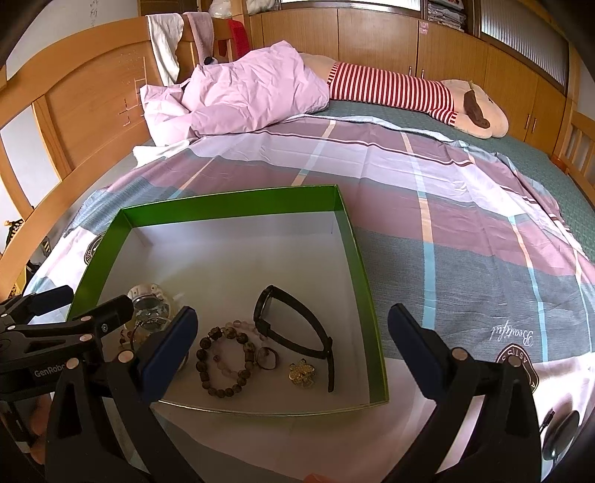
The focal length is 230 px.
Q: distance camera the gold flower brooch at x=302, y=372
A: ~162 millimeters
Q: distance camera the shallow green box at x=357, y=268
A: ~170 millimeters
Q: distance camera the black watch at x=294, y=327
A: ~203 millimeters
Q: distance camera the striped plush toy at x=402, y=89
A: ~669 millimeters
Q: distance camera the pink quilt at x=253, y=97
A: ~503 millimeters
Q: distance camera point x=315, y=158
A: ~423 millimeters
